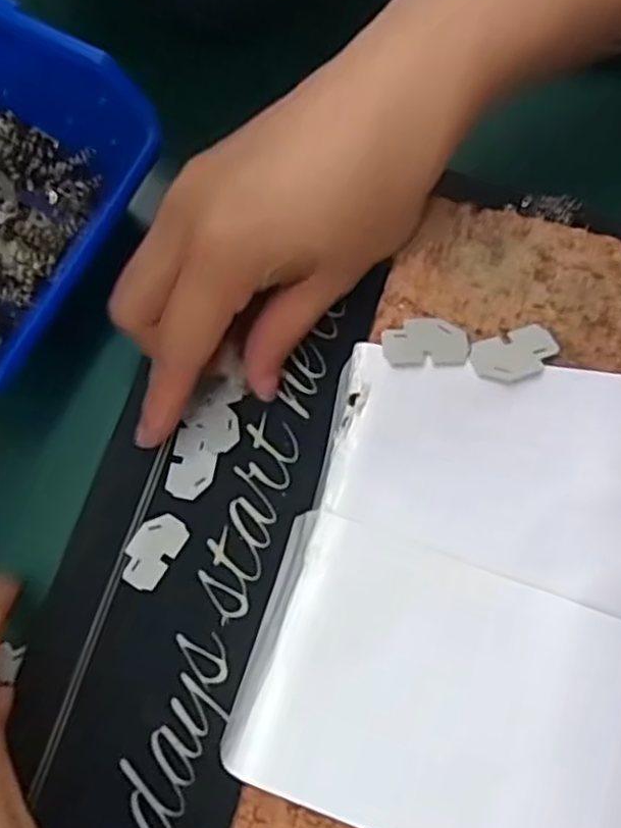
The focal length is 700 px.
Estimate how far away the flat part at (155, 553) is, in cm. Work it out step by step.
Edge pixels: (176, 517), (128, 586)
Physical size ≈ 2.9 cm
Apparent size = √((176 - 128)² + (586 - 517)²) = 84 px
Distance from the camera = focal length × physical size / apparent size = 700 × 2.9 / 84 = 24.2 cm
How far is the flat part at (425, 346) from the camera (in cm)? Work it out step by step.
Edge pixels: (381, 343), (469, 341)
Physical size ≈ 2.7 cm
Apparent size = √((469 - 381)² + (343 - 341)²) = 88 px
Distance from the camera = focal length × physical size / apparent size = 700 × 2.7 / 88 = 21.5 cm
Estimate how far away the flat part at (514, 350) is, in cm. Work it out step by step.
Edge pixels: (472, 370), (557, 343)
Physical size ≈ 2.7 cm
Apparent size = √((557 - 472)² + (370 - 343)²) = 89 px
Distance from the camera = focal length × physical size / apparent size = 700 × 2.7 / 89 = 21.2 cm
